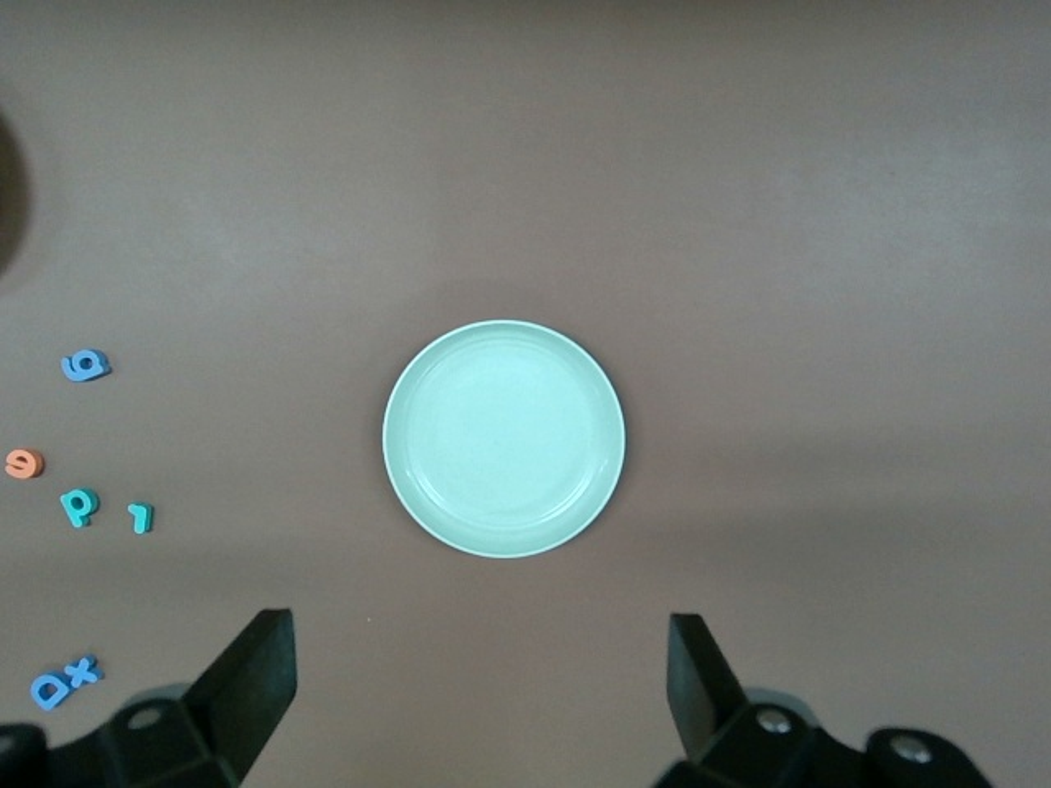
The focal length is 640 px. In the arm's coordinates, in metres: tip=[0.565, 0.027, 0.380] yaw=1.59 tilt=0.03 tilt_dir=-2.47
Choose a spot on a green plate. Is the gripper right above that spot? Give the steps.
Green plate: at (504, 437)
Going straight down, the gripper lands at: (520, 425)
Offset right in the picture: about -0.013 m
Offset up in the picture: about -0.010 m
Picture right, in the arm's axes = (cos(yaw), sin(yaw)) = (cos(1.59), sin(1.59)) = (-0.019, 1.000)
Picture up, in the arm's axes = (-sin(yaw), cos(yaw)) = (-1.000, -0.019)
Move = offset right * picture right + offset up * picture up = -0.013 * (-0.019, 1.000) + (-0.010) * (-1.000, -0.019) = (0.010, -0.013) m
Target = tip + move = (0.565, 0.027) + (0.010, -0.013) = (0.575, 0.014) m
Distance to move = sqrt(0.010^2 + (-0.013)^2) = 0.016 m
Lined up (within 0.02 m)? 0.016 < 0.02, so yes
